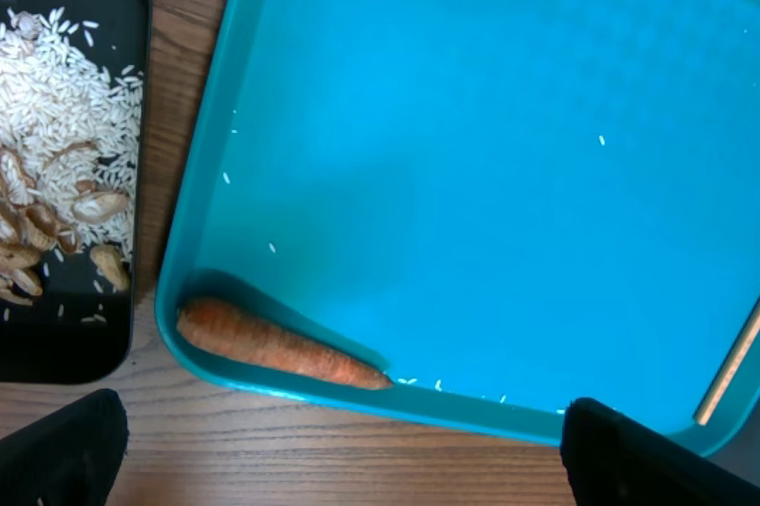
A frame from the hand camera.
How much farther forward along the gripper's axis is the orange carrot than the fingertips? No need to be exact. Spell it out.
Answer:
twelve centimetres
Which way is the orange carrot from the gripper, left or right?
Answer:
left
